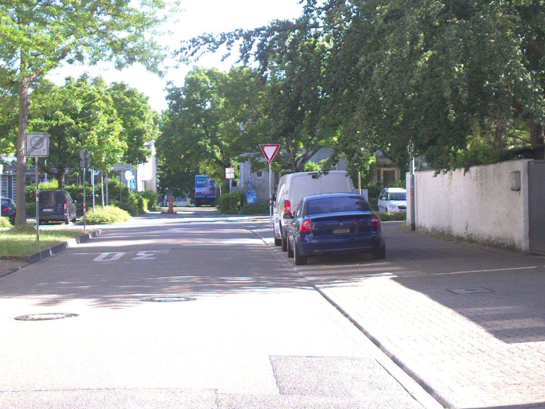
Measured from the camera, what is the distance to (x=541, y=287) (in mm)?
18659

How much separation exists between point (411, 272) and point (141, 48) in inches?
934

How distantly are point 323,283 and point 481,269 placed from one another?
10.3 ft

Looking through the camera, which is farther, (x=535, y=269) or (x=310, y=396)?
(x=535, y=269)

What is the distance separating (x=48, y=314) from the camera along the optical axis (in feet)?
53.2

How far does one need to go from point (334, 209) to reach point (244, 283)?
5.33m

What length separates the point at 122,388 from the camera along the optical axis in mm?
10063

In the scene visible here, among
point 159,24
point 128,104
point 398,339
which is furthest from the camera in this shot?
point 128,104

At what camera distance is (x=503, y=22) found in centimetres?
2098

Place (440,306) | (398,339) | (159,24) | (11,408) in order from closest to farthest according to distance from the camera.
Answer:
(11,408), (398,339), (440,306), (159,24)

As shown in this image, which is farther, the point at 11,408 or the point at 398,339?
the point at 398,339

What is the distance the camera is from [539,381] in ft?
33.8

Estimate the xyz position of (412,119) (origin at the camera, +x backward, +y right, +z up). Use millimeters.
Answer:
(-23601, 2542, 1532)

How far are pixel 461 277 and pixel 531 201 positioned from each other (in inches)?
192

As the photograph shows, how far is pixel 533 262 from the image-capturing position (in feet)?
77.9

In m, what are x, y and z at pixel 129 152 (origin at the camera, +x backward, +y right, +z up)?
(-68.53, -7.60, 2.75)

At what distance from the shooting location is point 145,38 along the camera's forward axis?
43960 millimetres

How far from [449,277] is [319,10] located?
630 cm

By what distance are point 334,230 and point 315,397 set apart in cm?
1557

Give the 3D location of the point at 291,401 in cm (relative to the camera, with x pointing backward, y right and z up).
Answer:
(-957, 14, -144)

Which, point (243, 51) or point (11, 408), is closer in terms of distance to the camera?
point (11, 408)

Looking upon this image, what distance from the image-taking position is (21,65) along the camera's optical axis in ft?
134

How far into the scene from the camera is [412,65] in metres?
20.8
